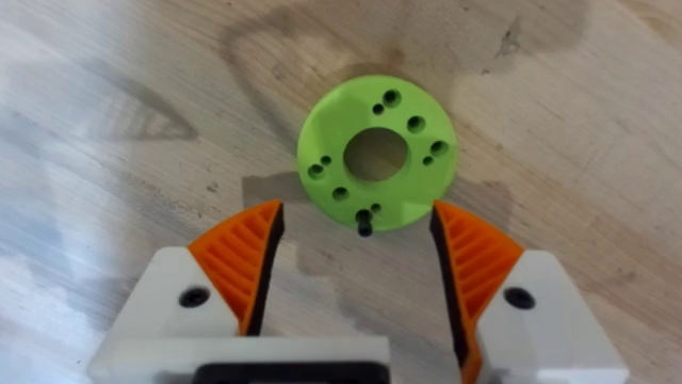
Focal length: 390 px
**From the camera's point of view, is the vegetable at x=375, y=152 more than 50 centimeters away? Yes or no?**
No

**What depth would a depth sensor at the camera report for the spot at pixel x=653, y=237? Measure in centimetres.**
Approximately 26.0 centimeters

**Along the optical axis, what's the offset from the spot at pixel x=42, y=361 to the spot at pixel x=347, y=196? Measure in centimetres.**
Approximately -7.1 centimeters

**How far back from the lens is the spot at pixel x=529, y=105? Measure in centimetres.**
Approximately 22.6 centimeters

